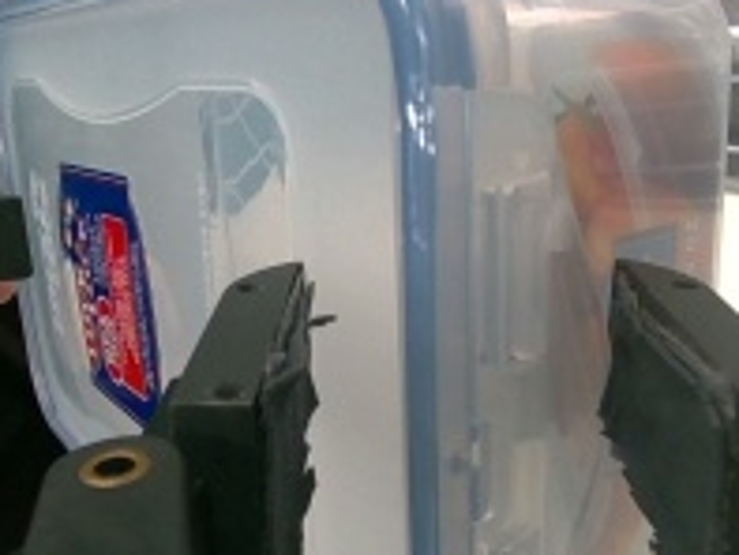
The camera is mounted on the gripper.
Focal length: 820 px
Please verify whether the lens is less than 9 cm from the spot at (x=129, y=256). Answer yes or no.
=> no
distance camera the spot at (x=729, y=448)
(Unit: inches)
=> 2.8 in
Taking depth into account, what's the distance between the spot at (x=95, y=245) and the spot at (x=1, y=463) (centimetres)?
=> 120.6 cm
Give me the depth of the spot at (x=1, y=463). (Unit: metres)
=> 1.276 m
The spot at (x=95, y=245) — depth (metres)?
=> 0.220 m
